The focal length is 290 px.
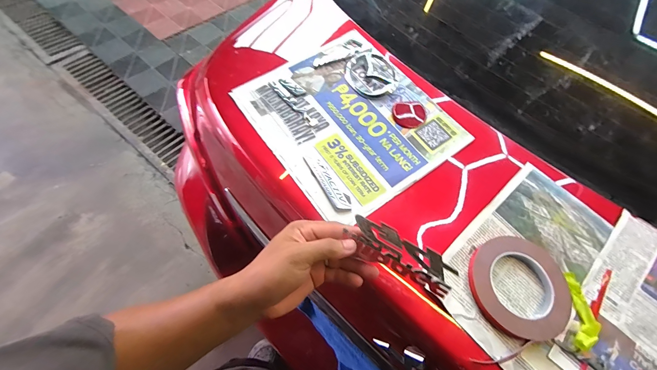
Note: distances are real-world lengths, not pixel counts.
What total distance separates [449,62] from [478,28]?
0.263 feet

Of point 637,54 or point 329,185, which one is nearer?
point 329,185

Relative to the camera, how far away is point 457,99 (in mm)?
522

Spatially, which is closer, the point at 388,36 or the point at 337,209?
the point at 337,209

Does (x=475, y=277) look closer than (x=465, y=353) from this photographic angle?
No

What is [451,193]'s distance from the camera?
1.412 feet

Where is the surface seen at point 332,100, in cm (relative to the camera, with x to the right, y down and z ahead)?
(0.7, -14.7, 50.2)

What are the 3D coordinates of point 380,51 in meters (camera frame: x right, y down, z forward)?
(0.101, -0.260, 0.556)

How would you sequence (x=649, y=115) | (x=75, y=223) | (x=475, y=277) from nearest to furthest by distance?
(x=475, y=277) < (x=649, y=115) < (x=75, y=223)

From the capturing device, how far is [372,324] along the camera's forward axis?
44.1cm

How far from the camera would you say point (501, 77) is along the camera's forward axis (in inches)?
19.82

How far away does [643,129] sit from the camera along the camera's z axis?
44.7 cm

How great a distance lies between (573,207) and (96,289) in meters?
1.760

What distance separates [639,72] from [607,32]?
83 millimetres

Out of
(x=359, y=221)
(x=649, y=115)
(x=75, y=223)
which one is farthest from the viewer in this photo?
(x=75, y=223)

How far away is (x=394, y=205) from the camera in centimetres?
41.7

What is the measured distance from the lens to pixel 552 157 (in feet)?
1.593

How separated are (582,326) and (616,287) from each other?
8.8 cm

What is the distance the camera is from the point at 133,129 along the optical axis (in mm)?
1919

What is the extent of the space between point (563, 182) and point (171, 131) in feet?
6.774

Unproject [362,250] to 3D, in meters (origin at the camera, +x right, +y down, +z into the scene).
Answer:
(0.037, 0.072, 0.315)

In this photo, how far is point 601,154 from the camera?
461 mm

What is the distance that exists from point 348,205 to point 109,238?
5.145 ft
